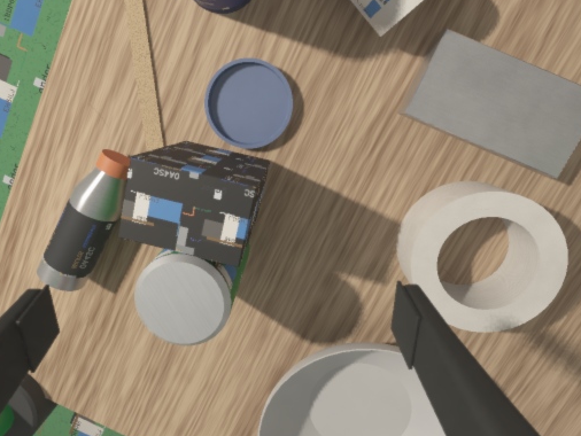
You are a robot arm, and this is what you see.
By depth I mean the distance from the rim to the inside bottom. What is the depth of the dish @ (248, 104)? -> 0.009 m
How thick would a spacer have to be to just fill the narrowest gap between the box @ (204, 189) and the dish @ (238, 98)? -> 0.006 m
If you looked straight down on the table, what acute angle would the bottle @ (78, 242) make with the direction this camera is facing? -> 27°
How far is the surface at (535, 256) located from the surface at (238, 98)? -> 0.270 m
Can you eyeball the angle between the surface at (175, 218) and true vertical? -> 90°
